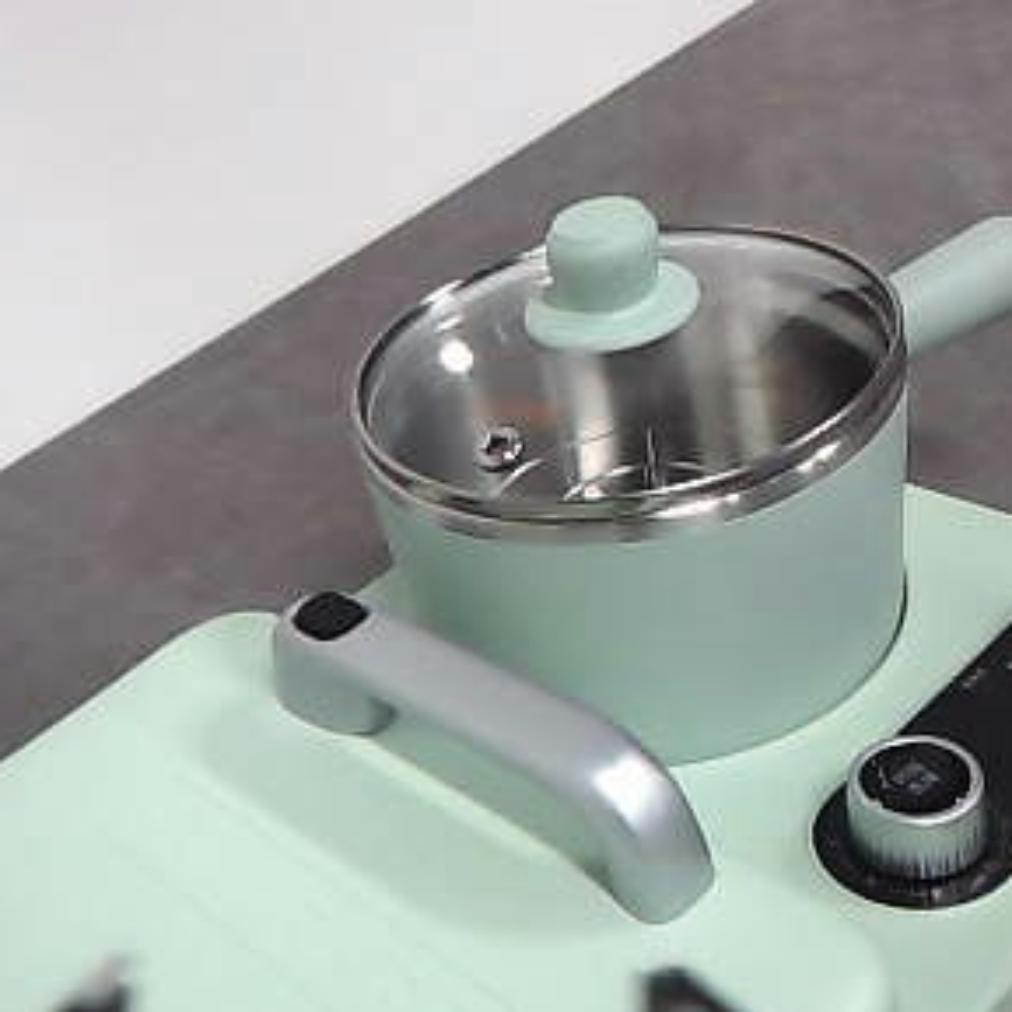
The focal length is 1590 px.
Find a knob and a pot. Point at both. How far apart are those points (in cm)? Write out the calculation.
Knob: pixel (915, 814), depth ≈ 39.5 cm
Pot: pixel (628, 439), depth ≈ 45.2 cm
Gap across the image ≈ 11.8 cm
Depth gap = 45.2 − 39.5 = 5.7 cm
Straight-line distance = √(gap across the image² + depth gap²) = √(11.8² + 5.7²) = 13.1 cm
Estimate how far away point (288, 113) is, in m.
0.856
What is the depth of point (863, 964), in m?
0.345
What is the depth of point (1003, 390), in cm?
65.8
